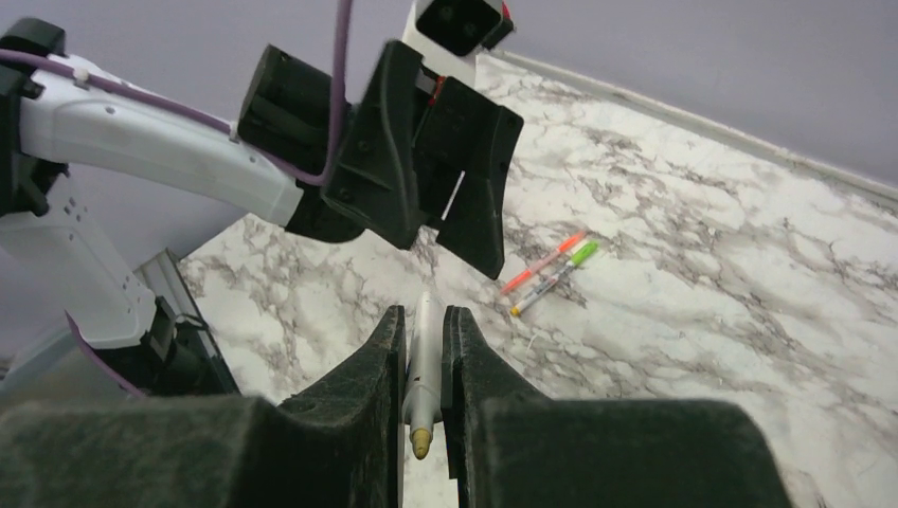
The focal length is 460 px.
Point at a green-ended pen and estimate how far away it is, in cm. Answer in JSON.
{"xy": [588, 249], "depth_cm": 57.8}
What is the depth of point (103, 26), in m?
0.587
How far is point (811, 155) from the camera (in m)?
0.593
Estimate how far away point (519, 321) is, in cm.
54.5
